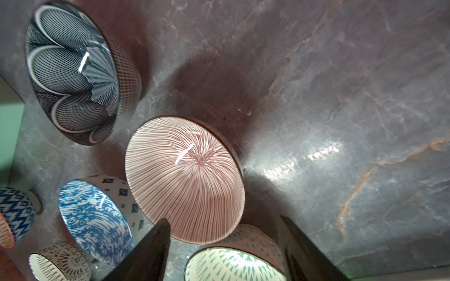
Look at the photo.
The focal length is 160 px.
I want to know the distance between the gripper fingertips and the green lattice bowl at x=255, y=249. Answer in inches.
Around 2.6in to the green lattice bowl at x=255, y=249.
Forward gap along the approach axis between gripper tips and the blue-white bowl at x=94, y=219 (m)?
Something like 0.094m.
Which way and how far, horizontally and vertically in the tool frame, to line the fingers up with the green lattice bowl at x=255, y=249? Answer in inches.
Go 1.1in right and 2.2in down.
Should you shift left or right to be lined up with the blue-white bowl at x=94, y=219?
That's left.
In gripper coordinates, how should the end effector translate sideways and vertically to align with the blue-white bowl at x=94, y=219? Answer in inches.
Move 7.5in left and 4.6in down.
